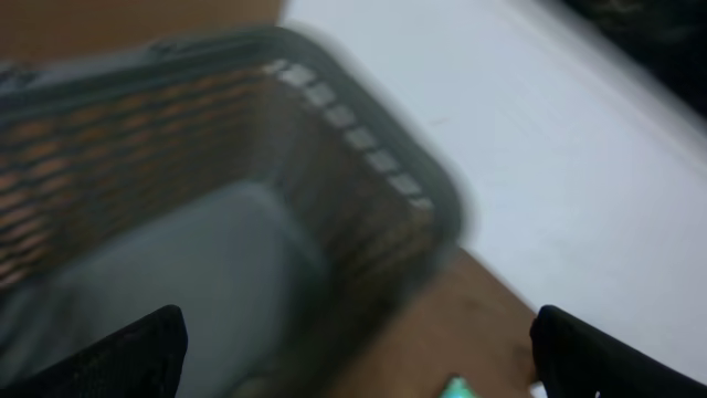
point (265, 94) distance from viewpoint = 411 mm
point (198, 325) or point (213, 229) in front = point (198, 325)
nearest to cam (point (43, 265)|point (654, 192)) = point (43, 265)
